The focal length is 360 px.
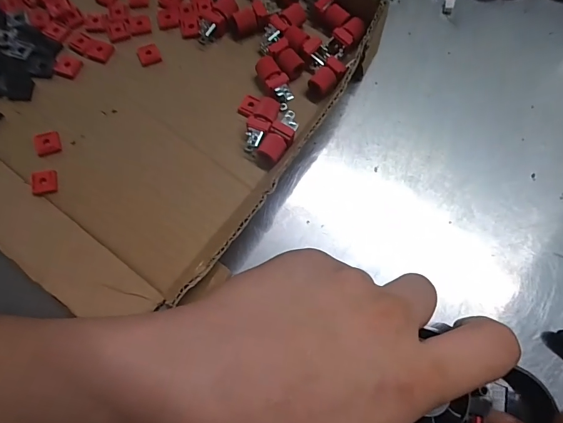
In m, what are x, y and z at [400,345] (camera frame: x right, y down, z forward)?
(0.044, 0.049, 0.134)

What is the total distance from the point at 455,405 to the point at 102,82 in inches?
10.50

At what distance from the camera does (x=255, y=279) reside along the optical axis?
0.489ft

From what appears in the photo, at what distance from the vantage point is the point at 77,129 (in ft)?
0.744

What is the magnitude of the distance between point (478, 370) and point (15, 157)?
0.266m

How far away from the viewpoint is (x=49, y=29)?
0.244 meters

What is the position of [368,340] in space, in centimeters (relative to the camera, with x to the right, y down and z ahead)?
(3.1, 4.6, 13.1)

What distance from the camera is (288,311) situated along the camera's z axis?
139 millimetres

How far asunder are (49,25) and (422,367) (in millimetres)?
299

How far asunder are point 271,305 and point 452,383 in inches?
2.88

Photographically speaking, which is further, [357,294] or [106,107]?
[106,107]

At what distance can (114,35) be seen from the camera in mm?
245

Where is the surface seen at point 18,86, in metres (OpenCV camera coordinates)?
(-0.165, -0.079, 0.229)

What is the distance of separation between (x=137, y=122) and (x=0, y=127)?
0.263 ft

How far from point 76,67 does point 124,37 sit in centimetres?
3.7

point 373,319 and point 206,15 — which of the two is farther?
point 206,15

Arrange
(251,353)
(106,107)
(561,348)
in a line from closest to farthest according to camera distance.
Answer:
1. (251,353)
2. (561,348)
3. (106,107)

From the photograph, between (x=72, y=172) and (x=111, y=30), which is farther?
(x=111, y=30)

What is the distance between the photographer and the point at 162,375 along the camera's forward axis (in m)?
0.117

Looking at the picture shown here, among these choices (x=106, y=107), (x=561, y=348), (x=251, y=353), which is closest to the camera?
(x=251, y=353)

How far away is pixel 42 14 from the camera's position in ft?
0.819

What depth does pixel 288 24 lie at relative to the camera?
239 mm

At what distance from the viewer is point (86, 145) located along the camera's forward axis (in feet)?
0.736
